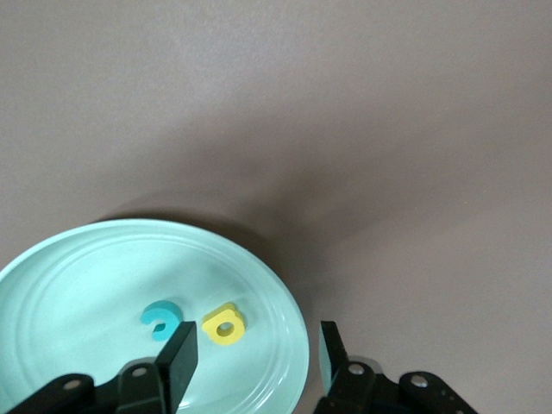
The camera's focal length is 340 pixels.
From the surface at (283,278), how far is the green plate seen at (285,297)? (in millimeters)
Around 24 mm.
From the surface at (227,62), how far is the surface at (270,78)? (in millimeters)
Around 25 mm.
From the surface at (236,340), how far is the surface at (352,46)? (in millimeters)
Around 196 mm.
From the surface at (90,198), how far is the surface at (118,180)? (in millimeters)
Around 20 mm.
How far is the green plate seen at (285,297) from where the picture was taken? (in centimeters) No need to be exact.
20 cm from the camera.
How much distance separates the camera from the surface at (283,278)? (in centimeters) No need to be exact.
23 cm.
